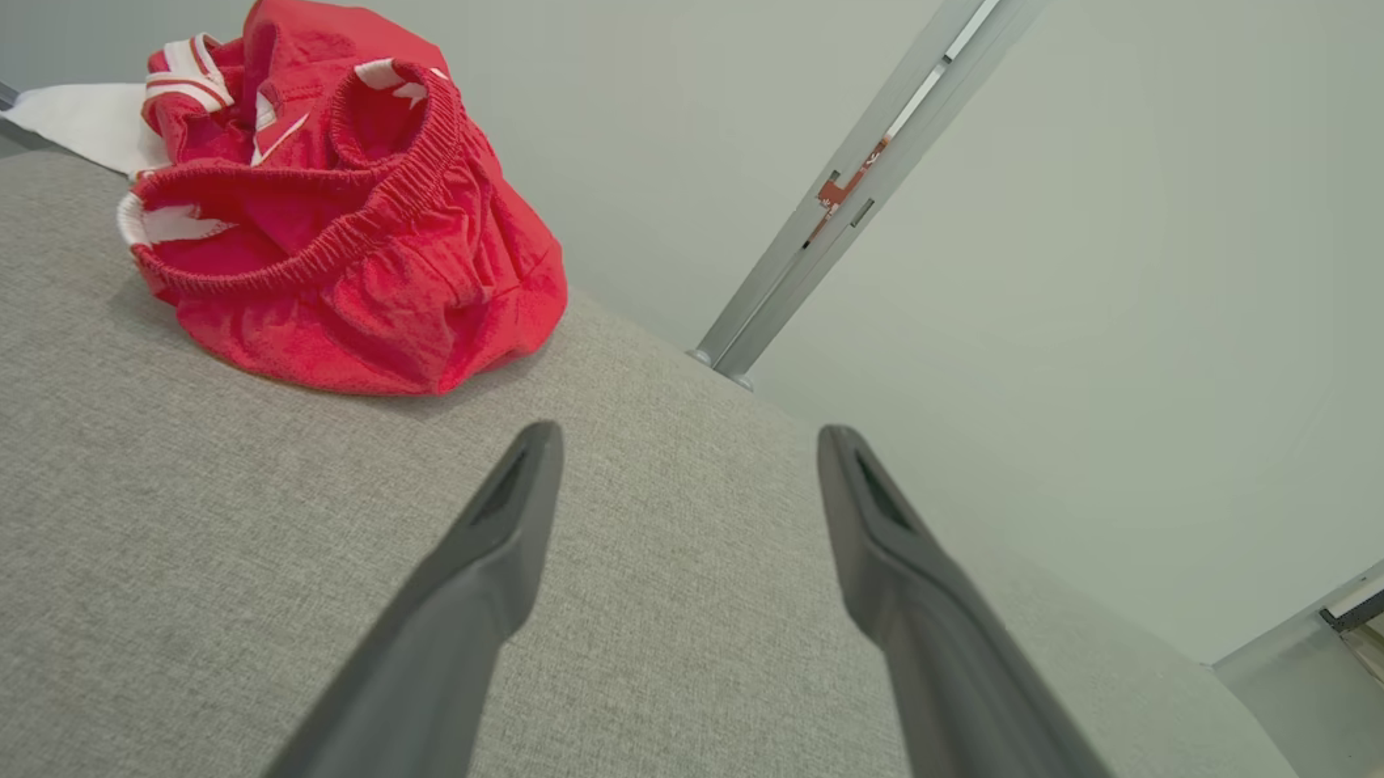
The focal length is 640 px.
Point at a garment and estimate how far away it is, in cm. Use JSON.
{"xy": [347, 252], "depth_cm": 24.6}
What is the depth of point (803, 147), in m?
0.675
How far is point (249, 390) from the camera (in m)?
0.242
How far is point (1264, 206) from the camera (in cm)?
65.7
